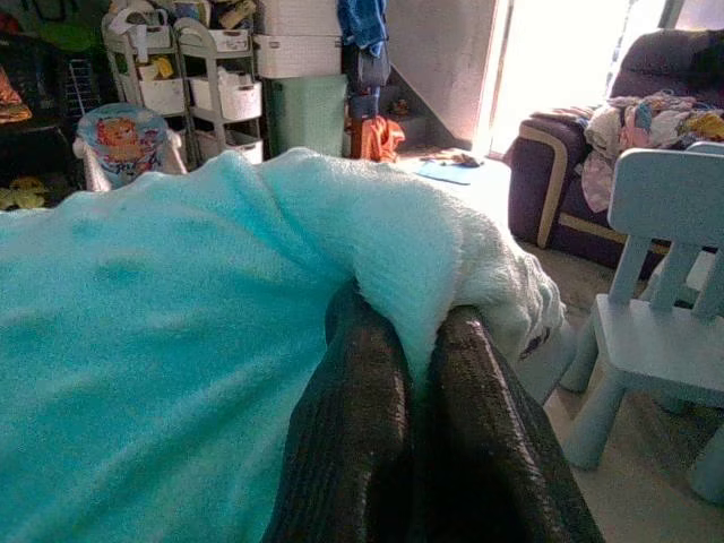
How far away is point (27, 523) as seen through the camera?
0.316 ft

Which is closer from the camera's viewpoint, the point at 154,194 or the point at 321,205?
the point at 321,205

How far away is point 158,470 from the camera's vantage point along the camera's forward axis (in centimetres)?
8.4

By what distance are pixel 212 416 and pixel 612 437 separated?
126.0 centimetres

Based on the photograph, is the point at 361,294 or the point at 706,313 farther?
the point at 706,313

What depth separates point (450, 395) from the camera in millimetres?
63

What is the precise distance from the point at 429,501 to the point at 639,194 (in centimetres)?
111.7

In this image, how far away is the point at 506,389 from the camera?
0.206 feet

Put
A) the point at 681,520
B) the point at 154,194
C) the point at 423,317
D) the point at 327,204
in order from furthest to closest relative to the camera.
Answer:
the point at 681,520
the point at 154,194
the point at 327,204
the point at 423,317

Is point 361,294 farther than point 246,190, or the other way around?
point 246,190

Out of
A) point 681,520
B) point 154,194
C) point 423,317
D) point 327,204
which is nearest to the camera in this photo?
point 423,317

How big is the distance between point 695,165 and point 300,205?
111.6cm

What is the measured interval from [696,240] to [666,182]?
0.493 ft

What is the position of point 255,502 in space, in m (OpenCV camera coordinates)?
(-0.020, 0.043, 0.083)

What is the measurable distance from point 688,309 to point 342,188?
1.263 m

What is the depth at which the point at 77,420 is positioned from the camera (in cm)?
8.7

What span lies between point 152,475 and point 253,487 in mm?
18

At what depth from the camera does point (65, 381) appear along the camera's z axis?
90 mm

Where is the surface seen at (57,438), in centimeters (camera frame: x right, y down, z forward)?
(-5.7, 3.2, 8.5)

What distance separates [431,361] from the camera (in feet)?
0.229

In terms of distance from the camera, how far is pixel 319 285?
10.4cm

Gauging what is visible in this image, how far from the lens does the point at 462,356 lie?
0.219ft

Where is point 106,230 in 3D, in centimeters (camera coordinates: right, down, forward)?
(-6.4, -0.9, 11.4)
